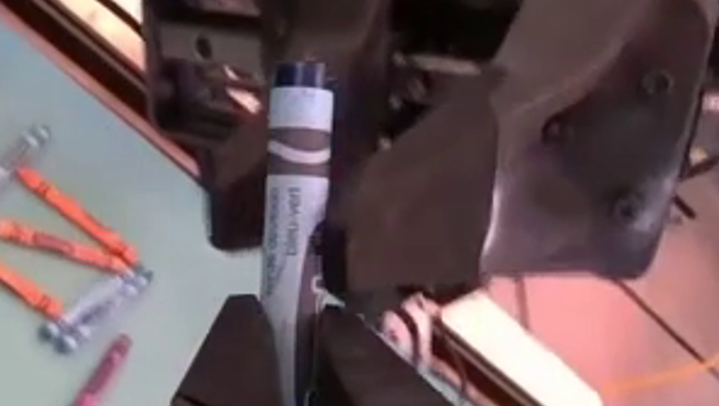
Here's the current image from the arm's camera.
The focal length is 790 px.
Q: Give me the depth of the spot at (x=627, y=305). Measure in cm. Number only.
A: 350.3
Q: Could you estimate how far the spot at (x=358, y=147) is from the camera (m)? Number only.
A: 0.163
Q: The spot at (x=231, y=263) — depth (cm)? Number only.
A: 55.2
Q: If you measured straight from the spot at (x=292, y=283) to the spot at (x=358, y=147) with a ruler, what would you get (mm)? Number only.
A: 65
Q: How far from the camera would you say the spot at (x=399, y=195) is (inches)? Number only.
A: 4.6
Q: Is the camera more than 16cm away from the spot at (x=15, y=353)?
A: yes
